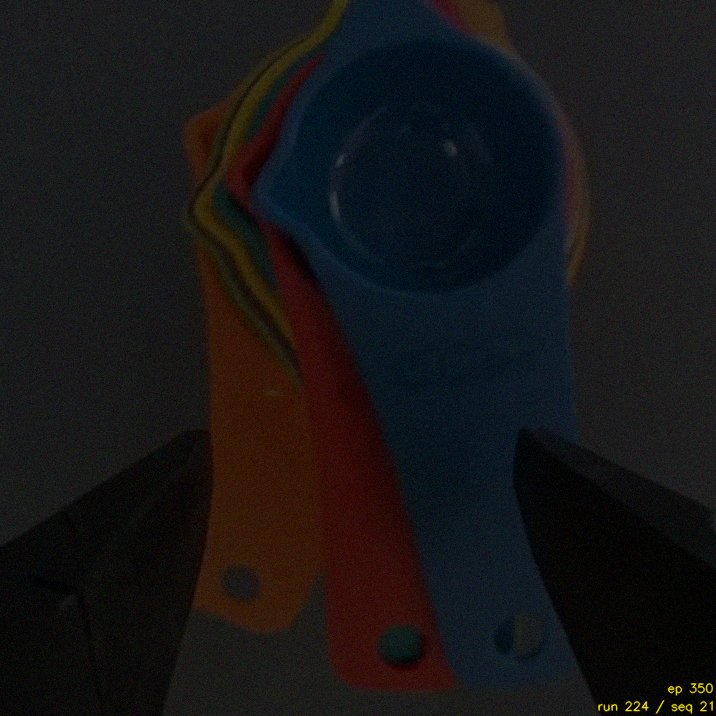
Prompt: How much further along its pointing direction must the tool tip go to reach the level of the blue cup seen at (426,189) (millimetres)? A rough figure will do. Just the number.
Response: 36

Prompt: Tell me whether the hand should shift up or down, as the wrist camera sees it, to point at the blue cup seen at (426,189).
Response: up

